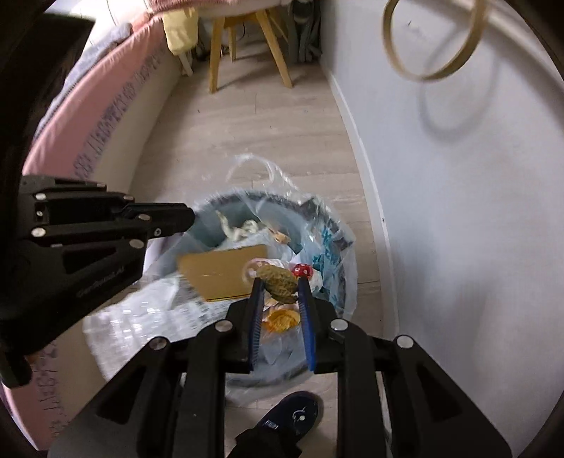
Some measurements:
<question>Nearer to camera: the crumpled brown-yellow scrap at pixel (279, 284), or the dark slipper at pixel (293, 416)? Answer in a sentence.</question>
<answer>The nearer to the camera, of the crumpled brown-yellow scrap at pixel (279, 284) and the dark slipper at pixel (293, 416), is the crumpled brown-yellow scrap.</answer>
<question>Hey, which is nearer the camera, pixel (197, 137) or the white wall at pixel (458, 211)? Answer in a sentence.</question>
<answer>Between pixel (197, 137) and the white wall at pixel (458, 211), the one closer to the camera is the white wall at pixel (458, 211).</answer>
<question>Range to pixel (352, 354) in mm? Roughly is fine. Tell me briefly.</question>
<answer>The camera sees pixel (352, 354) at a depth of 62 mm.</answer>
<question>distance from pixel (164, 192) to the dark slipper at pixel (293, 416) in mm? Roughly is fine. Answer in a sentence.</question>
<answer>The distance separating pixel (164, 192) and the dark slipper at pixel (293, 416) is roughly 802 mm.</answer>
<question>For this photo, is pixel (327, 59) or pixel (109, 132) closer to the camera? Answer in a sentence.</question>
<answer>Measured from the camera, the closer of pixel (327, 59) and pixel (109, 132) is pixel (109, 132).</answer>
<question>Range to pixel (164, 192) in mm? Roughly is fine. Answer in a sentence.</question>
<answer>From where the picture was taken, pixel (164, 192) is about 687 mm away.</answer>
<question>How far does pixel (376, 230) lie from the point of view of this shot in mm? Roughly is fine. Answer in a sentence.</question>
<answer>Relative to the camera, pixel (376, 230) sits at a depth of 555 mm.</answer>
